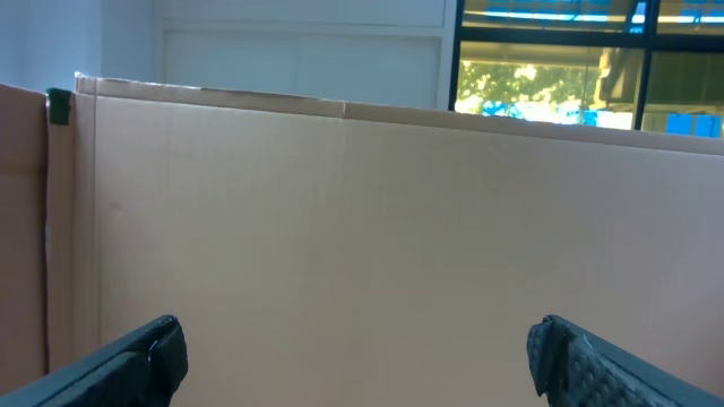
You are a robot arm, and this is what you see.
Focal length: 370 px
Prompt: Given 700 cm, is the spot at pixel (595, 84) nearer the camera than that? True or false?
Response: true

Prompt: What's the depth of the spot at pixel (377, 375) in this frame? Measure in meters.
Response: ~0.744 m

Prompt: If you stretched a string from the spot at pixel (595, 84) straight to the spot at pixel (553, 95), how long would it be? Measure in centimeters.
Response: ~36.2 cm

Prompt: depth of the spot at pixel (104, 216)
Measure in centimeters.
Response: ~71.4 cm

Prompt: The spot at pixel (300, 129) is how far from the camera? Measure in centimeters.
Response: ~69.6 cm

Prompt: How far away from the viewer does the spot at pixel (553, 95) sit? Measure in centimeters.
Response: ~307.9 cm

